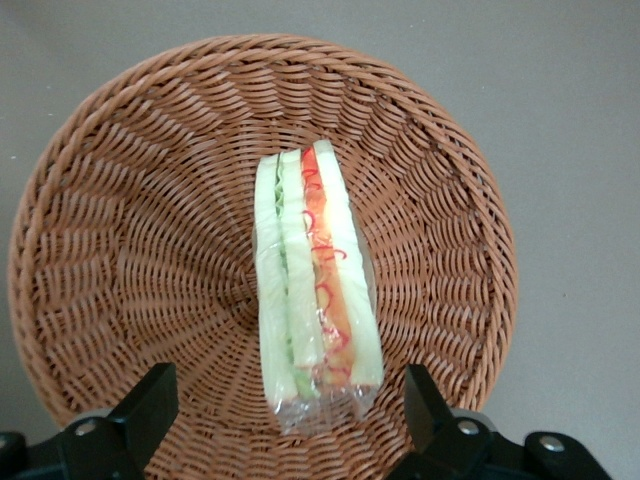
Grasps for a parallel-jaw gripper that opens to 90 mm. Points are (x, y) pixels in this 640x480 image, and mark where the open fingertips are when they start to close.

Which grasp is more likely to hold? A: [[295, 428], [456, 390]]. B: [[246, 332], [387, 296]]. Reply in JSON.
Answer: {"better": "B", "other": "slips"}

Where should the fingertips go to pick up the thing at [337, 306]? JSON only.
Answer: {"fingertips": [[228, 328], [404, 289]]}

